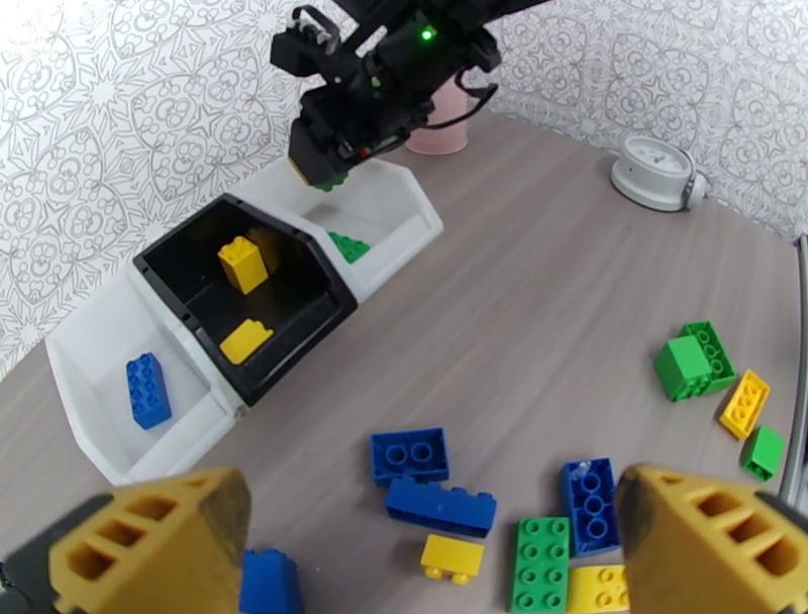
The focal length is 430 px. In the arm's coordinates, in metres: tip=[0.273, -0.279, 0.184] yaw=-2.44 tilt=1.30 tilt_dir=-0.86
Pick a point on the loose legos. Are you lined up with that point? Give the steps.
Loose legos: pixel (438, 506)
Spot straight below the gripper: (436, 578)
Offset right in the image ~ 0.002 m
Offset up in the image ~ 0.044 m
Image right, in the arm's axes = (cos(yaw), sin(yaw)) = (cos(-2.44), sin(-2.44)) = (-0.764, -0.645)
Image up, in the arm's axes = (-sin(yaw), cos(yaw)) = (0.645, -0.764)
Move = offset right * image right + offset up * image up = 0.002 * (-0.764, -0.645) + 0.044 * (0.645, -0.764) = (0.027, -0.035) m
Goal = tip + move = (0.273, -0.279) + (0.027, -0.035) = (0.300, -0.314) m
Length of the move = sqrt(0.027**2 + (-0.035)**2) = 0.044 m
Lined up (within 0.02 m)? 0.044 >= 0.02, so no
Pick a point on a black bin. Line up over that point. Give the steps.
Black bin: pixel (338, 288)
Spot straight below the gripper: (436, 578)
Offset right in the image ~ -0.073 m
Offset up in the image ~ 0.210 m
Image right, in the arm's axes = (cos(yaw), sin(yaw)) = (cos(-2.44), sin(-2.44)) = (-0.764, -0.645)
Image up, in the arm's axes = (-sin(yaw), cos(yaw)) = (0.645, -0.764)
Move = offset right * image right + offset up * image up = -0.073 * (-0.764, -0.645) + 0.210 * (0.645, -0.764) = (0.191, -0.113) m
Goal = tip + move = (0.273, -0.279) + (0.191, -0.113) = (0.464, -0.392) m
Length of the move = sqrt(0.191**2 + (-0.113)**2) = 0.222 m
Lined up already (within 0.02 m)? 0.222 >= 0.02, so no
